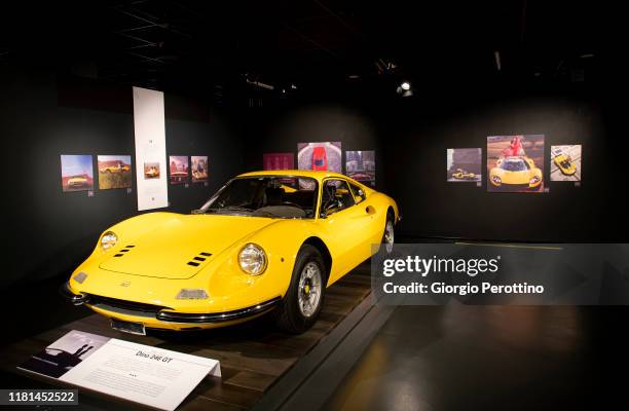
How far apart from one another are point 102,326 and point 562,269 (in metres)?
5.46

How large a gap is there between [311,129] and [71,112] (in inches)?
174

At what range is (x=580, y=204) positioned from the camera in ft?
22.7

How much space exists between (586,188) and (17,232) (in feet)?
27.4

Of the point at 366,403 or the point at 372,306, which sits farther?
the point at 372,306

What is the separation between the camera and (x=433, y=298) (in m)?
4.48

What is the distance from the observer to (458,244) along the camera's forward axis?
7141mm

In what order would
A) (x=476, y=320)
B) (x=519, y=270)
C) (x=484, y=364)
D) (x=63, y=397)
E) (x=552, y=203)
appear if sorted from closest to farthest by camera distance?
(x=63, y=397), (x=484, y=364), (x=476, y=320), (x=519, y=270), (x=552, y=203)

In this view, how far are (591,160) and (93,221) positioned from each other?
7.86 meters

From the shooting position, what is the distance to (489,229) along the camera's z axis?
749 cm

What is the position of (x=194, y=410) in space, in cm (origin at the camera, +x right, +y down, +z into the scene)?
(-69, 117, 238)

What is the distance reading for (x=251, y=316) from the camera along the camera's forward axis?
2.79 metres

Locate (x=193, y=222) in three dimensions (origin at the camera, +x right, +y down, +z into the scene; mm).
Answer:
(-1080, 152, 3713)

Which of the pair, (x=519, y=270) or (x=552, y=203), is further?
(x=552, y=203)

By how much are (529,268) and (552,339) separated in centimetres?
231

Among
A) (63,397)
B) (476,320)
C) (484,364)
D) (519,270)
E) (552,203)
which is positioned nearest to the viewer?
(63,397)

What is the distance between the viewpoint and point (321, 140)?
339 inches

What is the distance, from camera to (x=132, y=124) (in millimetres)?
6684

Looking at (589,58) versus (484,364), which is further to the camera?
(589,58)

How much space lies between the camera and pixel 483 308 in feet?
13.5

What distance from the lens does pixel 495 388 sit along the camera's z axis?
2.65 metres

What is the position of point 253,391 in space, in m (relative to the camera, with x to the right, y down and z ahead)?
(-0.38, 1.15, 2.55)

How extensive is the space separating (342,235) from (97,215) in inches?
162
